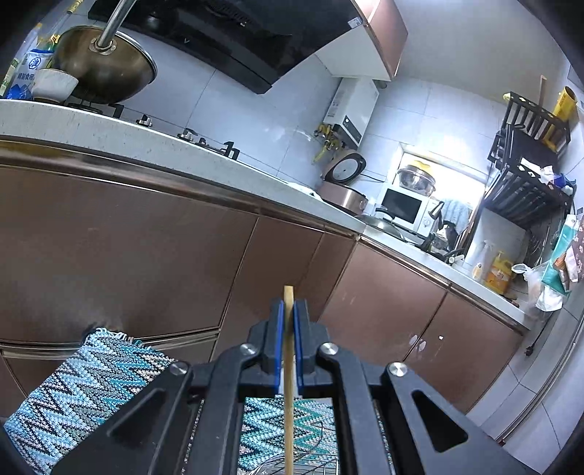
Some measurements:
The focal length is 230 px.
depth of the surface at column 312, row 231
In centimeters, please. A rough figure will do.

65 centimeters

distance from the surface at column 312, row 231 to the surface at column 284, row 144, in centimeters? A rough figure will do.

73 centimeters

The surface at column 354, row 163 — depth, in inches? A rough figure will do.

54 inches

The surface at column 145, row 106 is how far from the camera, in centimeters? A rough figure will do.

57 centimeters

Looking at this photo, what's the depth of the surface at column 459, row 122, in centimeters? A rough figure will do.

108 centimeters

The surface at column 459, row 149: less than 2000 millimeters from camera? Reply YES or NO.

YES

